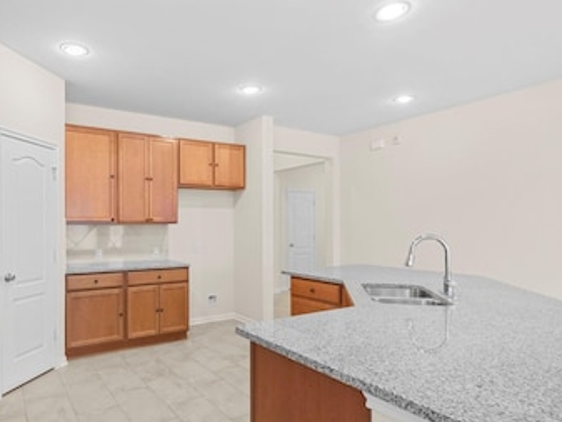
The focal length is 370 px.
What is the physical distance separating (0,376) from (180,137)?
3103 millimetres

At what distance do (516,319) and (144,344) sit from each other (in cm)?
331

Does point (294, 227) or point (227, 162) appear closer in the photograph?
point (227, 162)

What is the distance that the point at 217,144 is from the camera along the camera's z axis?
15.2 ft

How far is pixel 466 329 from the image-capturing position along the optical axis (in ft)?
4.81

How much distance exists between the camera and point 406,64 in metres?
3.37

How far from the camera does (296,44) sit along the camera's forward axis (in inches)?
113

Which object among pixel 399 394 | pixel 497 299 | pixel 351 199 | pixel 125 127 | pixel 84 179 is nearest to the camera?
pixel 399 394

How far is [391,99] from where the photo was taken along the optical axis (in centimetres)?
426

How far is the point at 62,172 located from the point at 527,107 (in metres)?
4.40

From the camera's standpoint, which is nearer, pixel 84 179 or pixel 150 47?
pixel 150 47

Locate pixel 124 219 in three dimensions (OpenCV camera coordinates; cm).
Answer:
(-172, 10, 377)

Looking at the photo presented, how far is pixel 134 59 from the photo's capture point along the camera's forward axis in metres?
2.88

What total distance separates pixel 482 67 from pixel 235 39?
7.00 ft

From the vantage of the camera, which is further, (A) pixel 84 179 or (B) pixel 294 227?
(B) pixel 294 227

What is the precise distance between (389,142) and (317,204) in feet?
7.82

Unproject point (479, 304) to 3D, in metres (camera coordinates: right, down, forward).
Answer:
(0.92, 0.46, 1.96)

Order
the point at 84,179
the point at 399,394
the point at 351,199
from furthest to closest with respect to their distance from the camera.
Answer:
the point at 351,199
the point at 84,179
the point at 399,394

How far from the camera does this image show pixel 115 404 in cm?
241

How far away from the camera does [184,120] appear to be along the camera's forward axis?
4.60 meters

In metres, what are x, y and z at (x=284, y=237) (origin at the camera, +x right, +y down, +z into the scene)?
(-0.04, 0.55, 7.26)

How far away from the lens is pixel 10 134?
257cm

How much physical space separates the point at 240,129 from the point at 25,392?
3.75 meters
